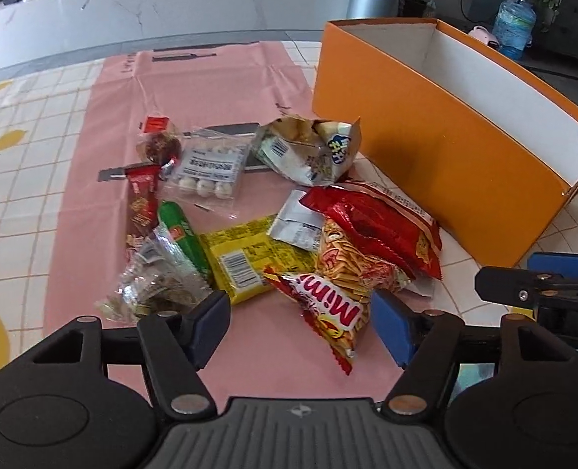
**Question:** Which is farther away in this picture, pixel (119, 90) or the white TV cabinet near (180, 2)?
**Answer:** That would be the white TV cabinet near (180, 2).

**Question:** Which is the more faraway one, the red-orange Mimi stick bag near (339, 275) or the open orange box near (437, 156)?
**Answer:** The open orange box, it's more distant.

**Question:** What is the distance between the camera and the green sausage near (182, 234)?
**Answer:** Maybe 262 millimetres.

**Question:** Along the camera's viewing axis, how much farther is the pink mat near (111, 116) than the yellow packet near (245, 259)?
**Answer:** Looks like 119 millimetres.

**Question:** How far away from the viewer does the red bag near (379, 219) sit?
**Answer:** 266 millimetres.

